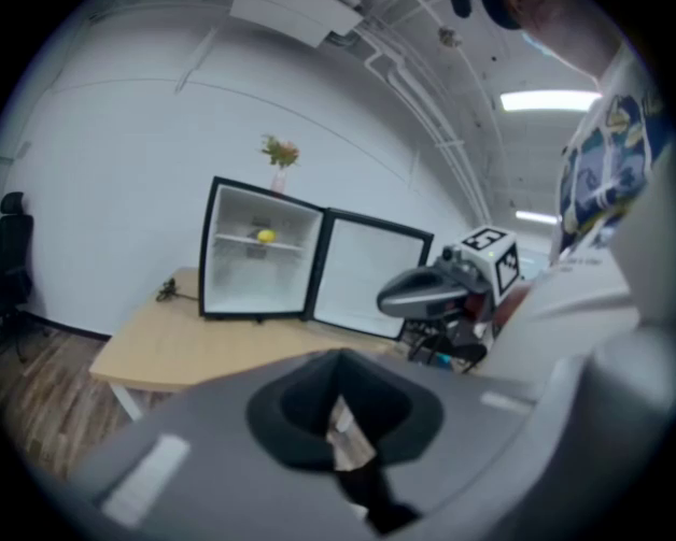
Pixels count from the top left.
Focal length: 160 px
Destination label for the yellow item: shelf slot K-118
- Which one's further back, the point located at column 265, row 237 or the spot at column 398, row 166?
- The spot at column 398, row 166
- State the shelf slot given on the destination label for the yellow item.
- K-118
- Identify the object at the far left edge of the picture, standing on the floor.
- a black office chair
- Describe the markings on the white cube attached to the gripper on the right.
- black and white square fiducial markers
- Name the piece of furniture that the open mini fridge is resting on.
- a light wooden table
- Tell me how far it is between the point located at column 265, row 237 and the spot at column 371, row 296. (in centimetres) Round it.
- 45 cm
